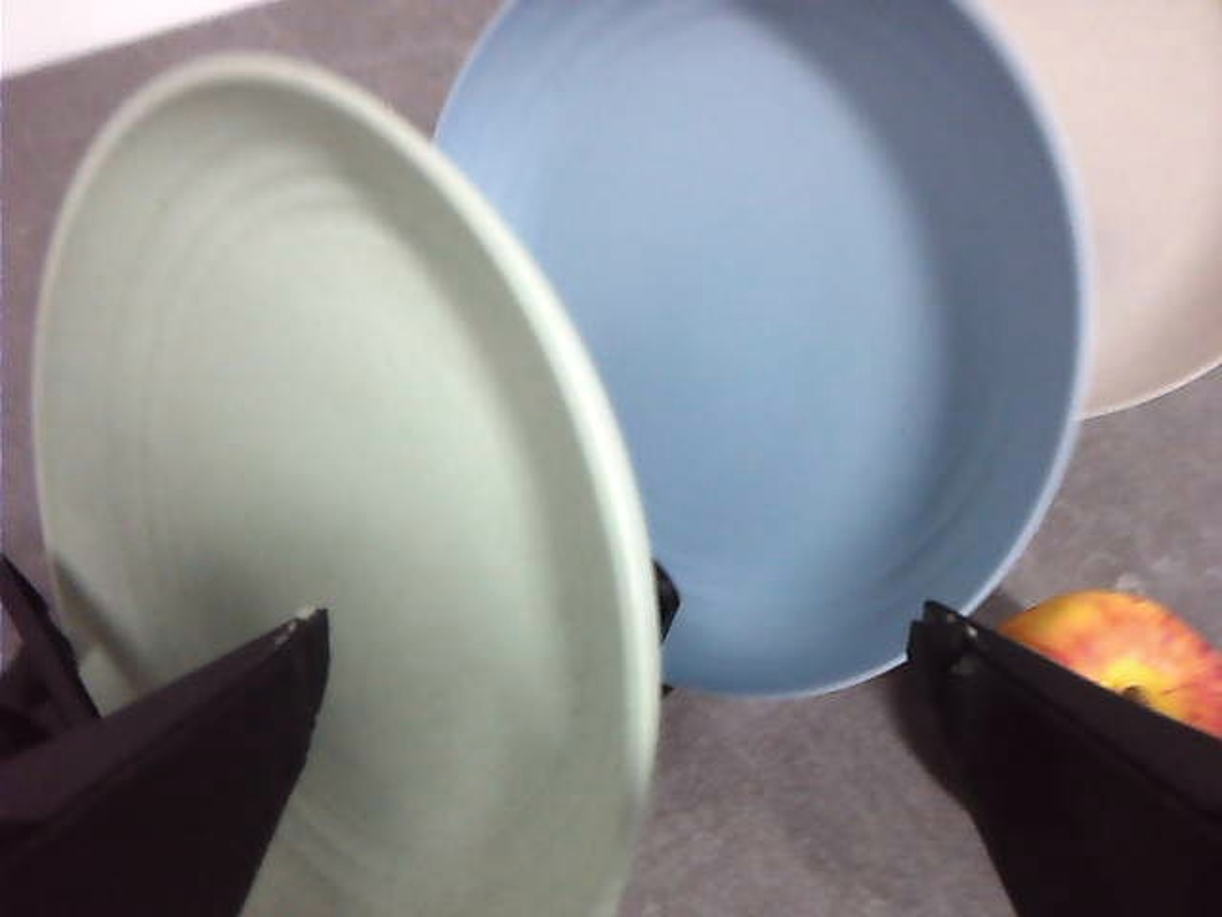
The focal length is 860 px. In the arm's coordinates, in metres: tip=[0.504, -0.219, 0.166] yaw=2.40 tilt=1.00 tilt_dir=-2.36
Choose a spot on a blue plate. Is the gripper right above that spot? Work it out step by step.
Blue plate: pixel (802, 344)
Going straight down, the gripper lands at: (624, 635)
Error right in the image ≈ 0.050 m
Error up in the image ≈ 0.102 m
Image right, in the arm's axes = (cos(yaw), sin(yaw)) = (cos(2.40), sin(2.40)) = (-0.737, 0.675)
Image up, in the arm's axes = (-sin(yaw), cos(yaw)) = (-0.675, -0.737)
Move = error right * image right + error up * image up = 0.050 * (-0.737, 0.675) + 0.102 * (-0.675, -0.737) = (-0.106, -0.041) m
Target = tip + move = (0.504, -0.219) + (-0.106, -0.041) = (0.398, -0.260) m
Distance to move = sqrt((-0.106)^2 + (-0.041)^2) = 0.114 m
Lined up (within 0.02 m)? 0.114 >= 0.02, so no
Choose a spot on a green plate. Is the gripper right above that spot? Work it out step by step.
Green plate: pixel (327, 480)
Going straight down, the gripper lands at: (624, 635)
Error right in the image ≈ -0.063 m
Error up in the image ≈ 0.056 m
Image right, in the arm's axes = (cos(yaw), sin(yaw)) = (cos(2.40), sin(2.40)) = (-0.737, 0.675)
Image up, in the arm's axes = (-sin(yaw), cos(yaw)) = (-0.675, -0.737)
Move = error right * image right + error up * image up = -0.063 * (-0.737, 0.675) + 0.056 * (-0.675, -0.737) = (0.009, -0.084) m
Target = tip + move = (0.504, -0.219) + (0.009, -0.084) = (0.513, -0.303) m
Distance to move = sqrt(0.009^2 + (-0.084)^2) = 0.084 m
Lined up (within 0.02 m)? 0.084 >= 0.02, so no
